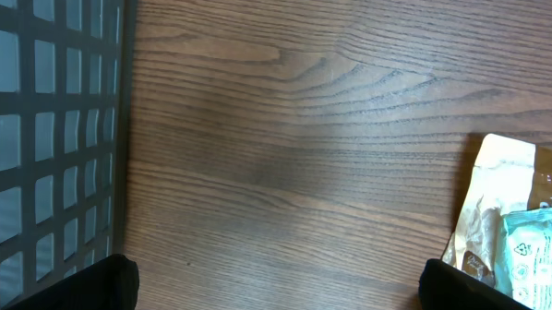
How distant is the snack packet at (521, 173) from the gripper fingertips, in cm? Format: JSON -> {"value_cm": 24.8}
